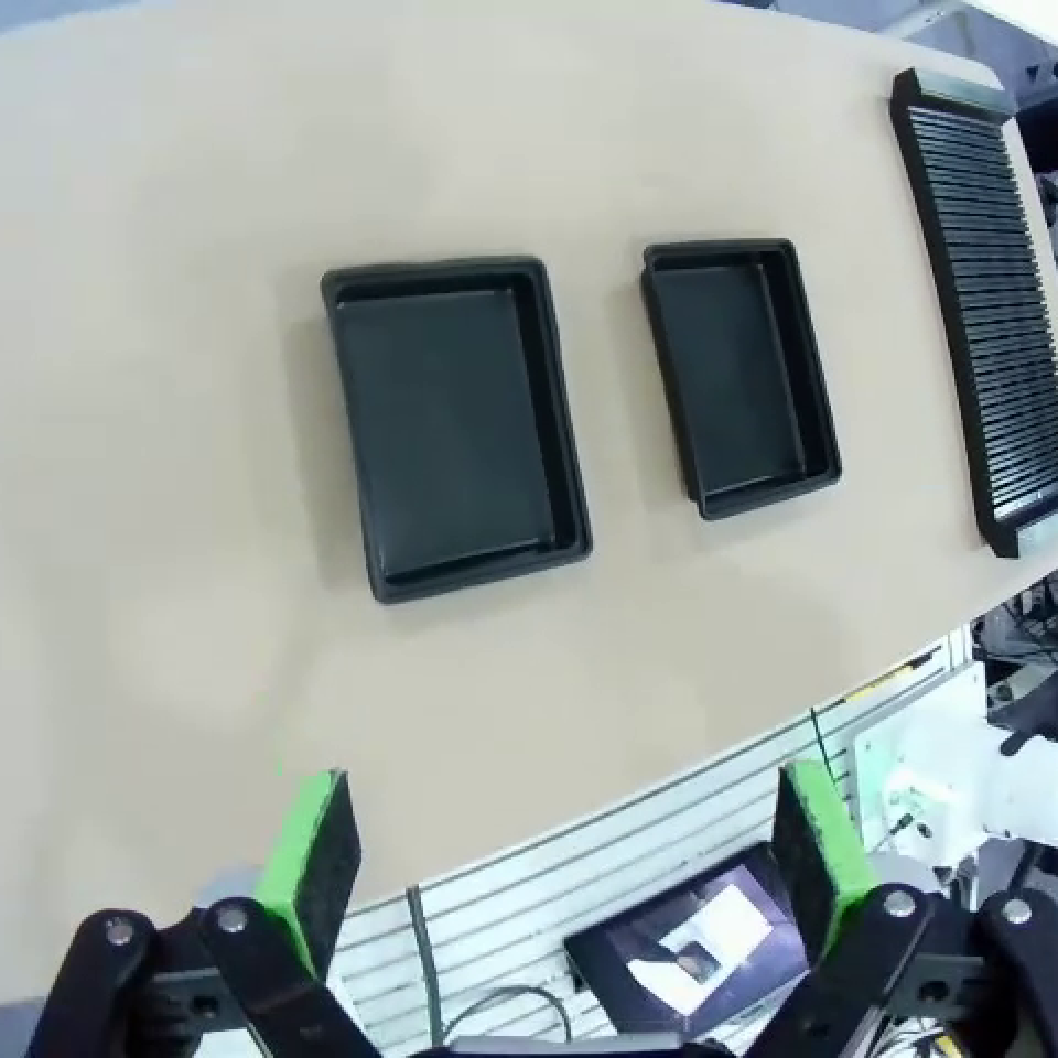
For a grab at the centre of this view, which way should the robot correct to get the long black ribbed rack @ (1028, 494), right or left?
1. left
2. right
2

Which way should I slide the picture under the crop box to centre the long black ribbed rack @ (1028, 494), left or right?
1. left
2. right
1

